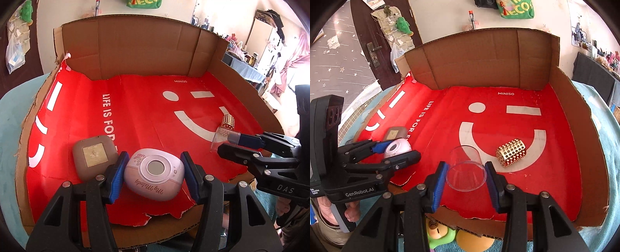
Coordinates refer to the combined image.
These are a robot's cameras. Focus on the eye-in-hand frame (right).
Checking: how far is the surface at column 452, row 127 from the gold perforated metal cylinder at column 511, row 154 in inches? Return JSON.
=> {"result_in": 4.3}
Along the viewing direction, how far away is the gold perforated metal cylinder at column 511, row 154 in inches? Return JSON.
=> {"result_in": 4.8}
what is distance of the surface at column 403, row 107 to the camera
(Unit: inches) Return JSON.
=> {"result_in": 10.2}
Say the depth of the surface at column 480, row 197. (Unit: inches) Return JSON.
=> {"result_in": 4.7}
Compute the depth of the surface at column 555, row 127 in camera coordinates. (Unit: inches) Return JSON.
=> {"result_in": 5.8}
